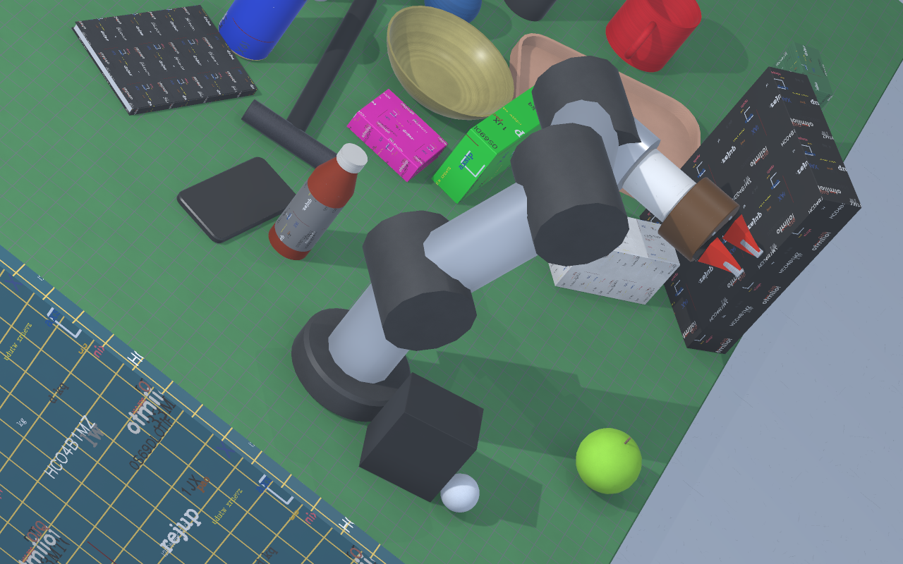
distance from pixel 829,342 to the block at 421,437: 2.17 meters
farther from viewpoint the mug at 652,31 vs pixel 39,449: the mug at 652,31
the box at 397,135 depth: 3.45 meters
larger camera distance the block at 421,437 or pixel 829,342: pixel 829,342
3D dist the mug at 652,31 to the box at 397,135: 0.46 meters
the phone at 236,199–pixel 668,189 distance: 0.46 meters
the phone at 236,199 camera distance: 3.26 meters
pixel 706,247 camera depth: 3.17 meters
